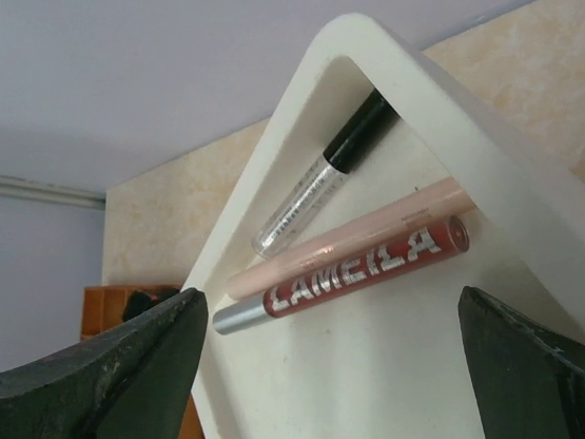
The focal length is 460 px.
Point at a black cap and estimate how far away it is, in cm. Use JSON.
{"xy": [368, 126], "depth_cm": 17.7}
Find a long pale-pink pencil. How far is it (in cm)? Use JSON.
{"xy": [439, 202], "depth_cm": 15.5}
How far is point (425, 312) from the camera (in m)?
0.164
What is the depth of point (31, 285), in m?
0.861
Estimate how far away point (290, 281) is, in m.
0.194
